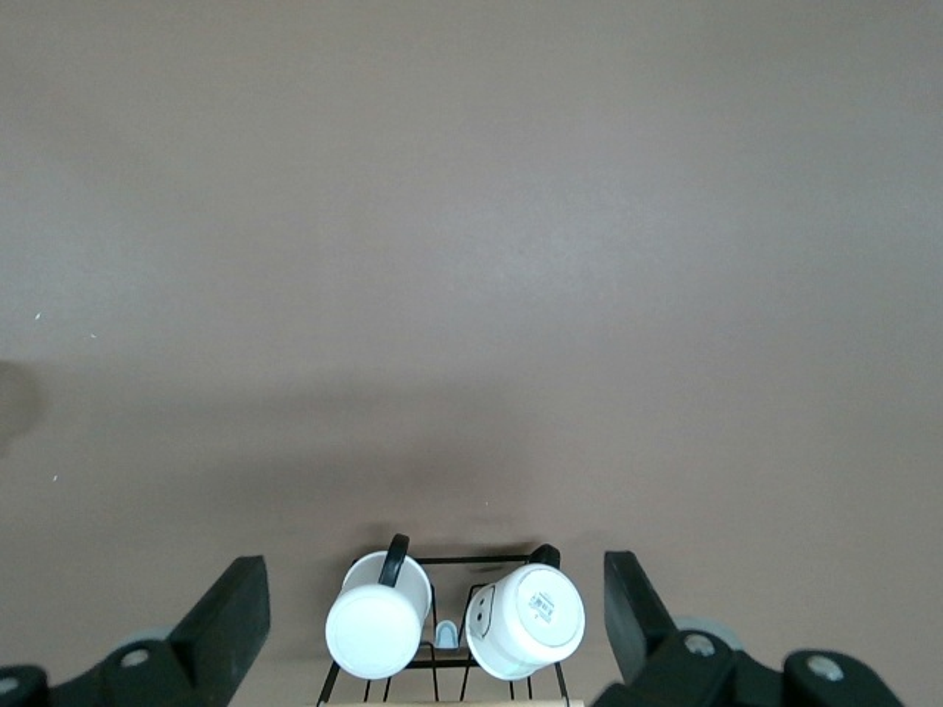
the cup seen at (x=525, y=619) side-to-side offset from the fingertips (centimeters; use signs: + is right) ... 6.0
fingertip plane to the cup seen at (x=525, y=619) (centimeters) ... 33.5
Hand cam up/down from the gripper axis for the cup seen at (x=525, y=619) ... down
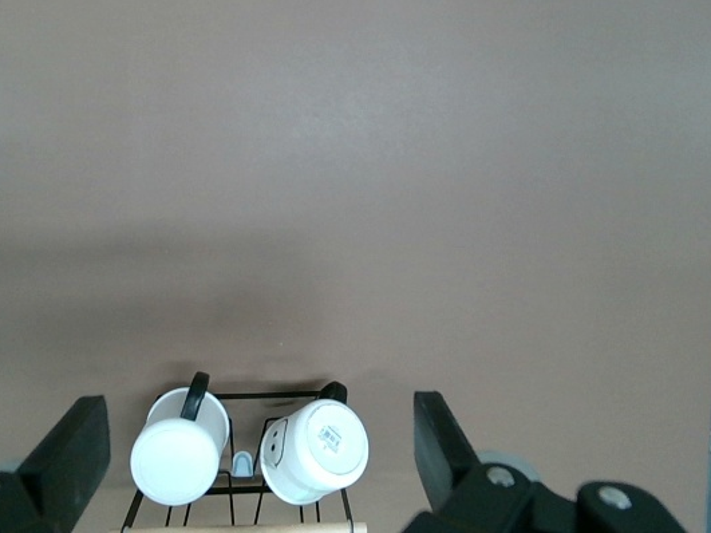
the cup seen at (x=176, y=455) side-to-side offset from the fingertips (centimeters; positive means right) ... -10.4
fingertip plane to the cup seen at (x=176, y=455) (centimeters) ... 32.0
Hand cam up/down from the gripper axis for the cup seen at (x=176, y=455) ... down
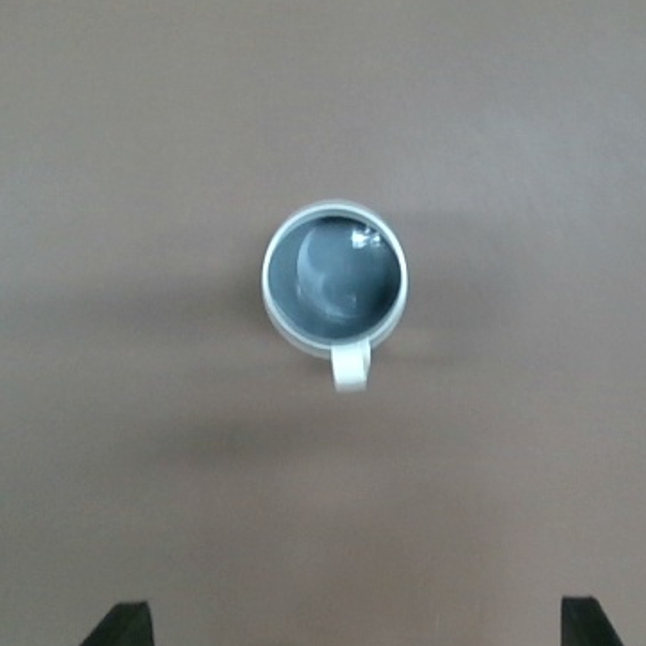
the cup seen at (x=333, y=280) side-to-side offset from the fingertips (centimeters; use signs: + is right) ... -3.4
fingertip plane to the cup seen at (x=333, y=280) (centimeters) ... 32.2
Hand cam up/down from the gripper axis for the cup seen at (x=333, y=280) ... up
